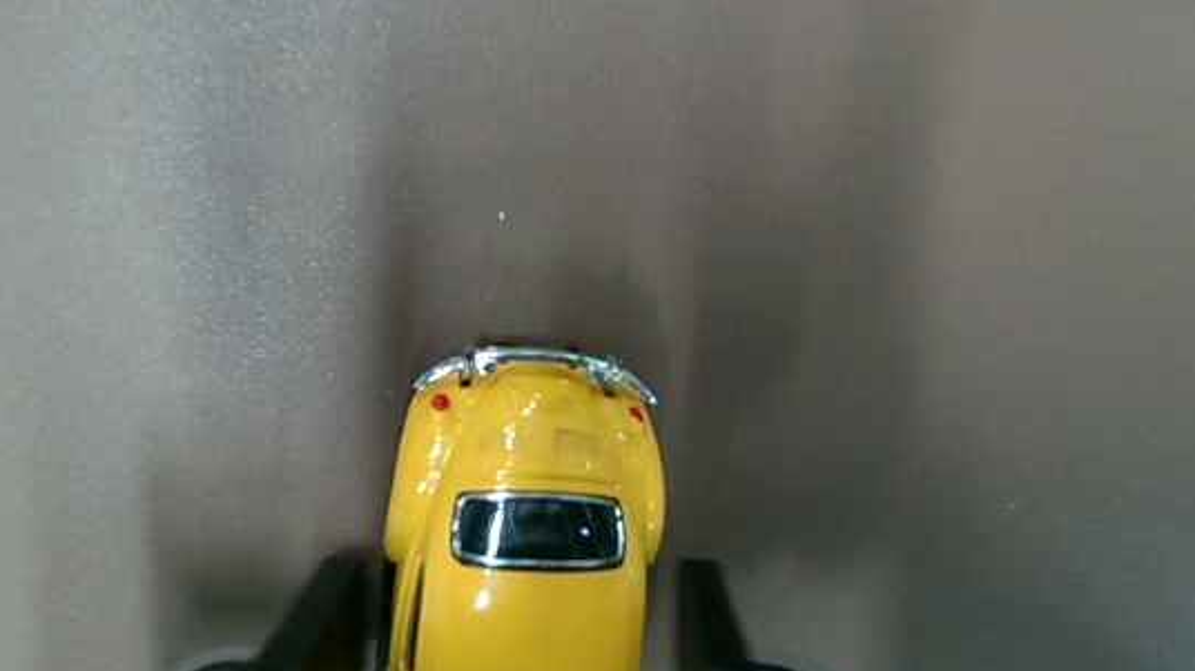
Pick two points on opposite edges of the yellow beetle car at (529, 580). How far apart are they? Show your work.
Real span ≈ 4.0 cm
Endpoints: (388, 567), (645, 591)
Apparent span = √((645 - 388)² + (591 - 567)²) = 258 px
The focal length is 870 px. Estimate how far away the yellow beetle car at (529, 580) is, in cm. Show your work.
Distance from the camera = focal length × real span / apparent span = 870 × 4.0 / 258 = 13.5 cm
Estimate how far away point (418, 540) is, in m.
0.129
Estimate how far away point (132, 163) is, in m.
0.138
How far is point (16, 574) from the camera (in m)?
0.144
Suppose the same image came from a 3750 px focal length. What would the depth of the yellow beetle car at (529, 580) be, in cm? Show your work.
Distance from the camera = focal length × real span / apparent span = 3750 × 4.0 / 258 = 58.1 cm
